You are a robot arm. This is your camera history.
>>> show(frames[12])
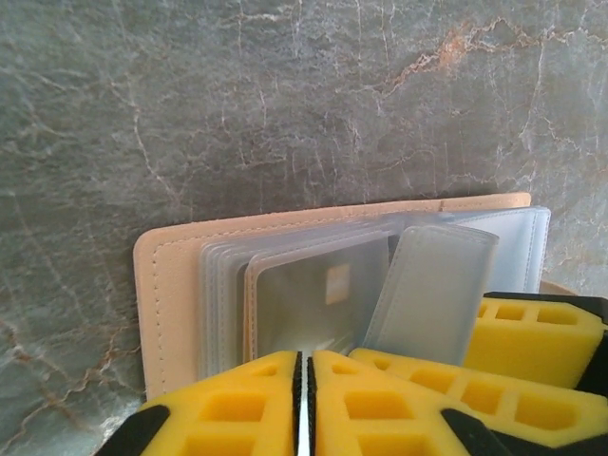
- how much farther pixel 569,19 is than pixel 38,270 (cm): 9.1
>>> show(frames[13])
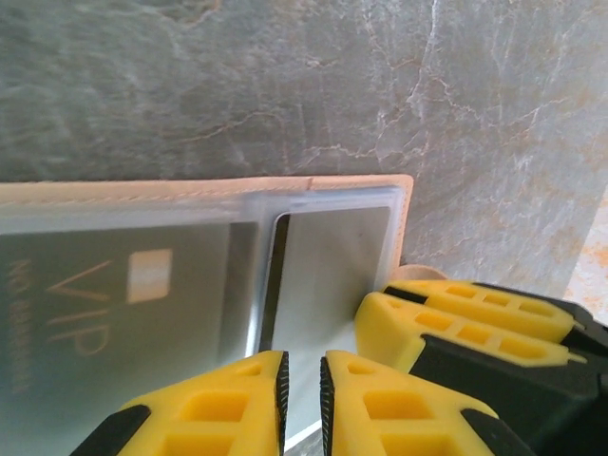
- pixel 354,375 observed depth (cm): 7.5
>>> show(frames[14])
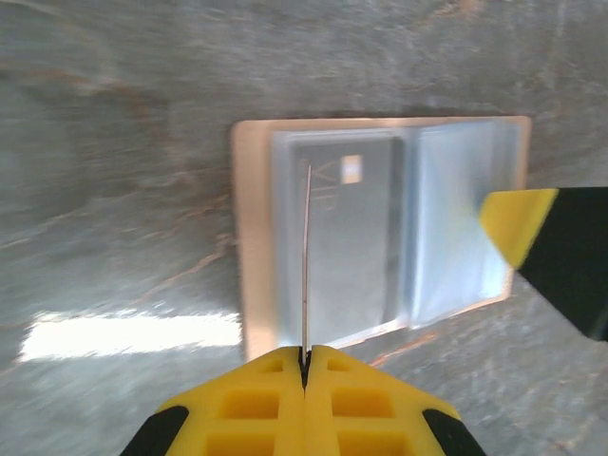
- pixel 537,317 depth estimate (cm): 24.8
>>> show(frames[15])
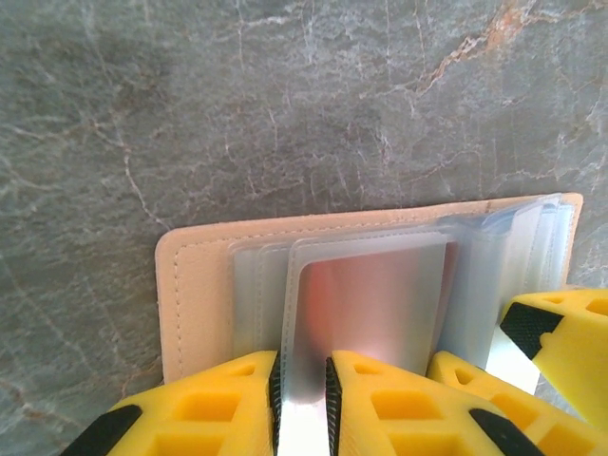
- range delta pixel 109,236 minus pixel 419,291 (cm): -3.7
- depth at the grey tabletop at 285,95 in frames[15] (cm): 8.0
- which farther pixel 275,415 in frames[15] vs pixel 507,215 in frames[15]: pixel 507,215 in frames[15]
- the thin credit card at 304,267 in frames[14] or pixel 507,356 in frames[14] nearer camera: thin credit card at 304,267 in frames[14]
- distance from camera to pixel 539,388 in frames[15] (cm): 18.0
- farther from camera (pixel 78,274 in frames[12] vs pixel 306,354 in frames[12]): pixel 306,354 in frames[12]
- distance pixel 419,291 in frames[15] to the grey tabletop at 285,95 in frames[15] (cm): 6.7
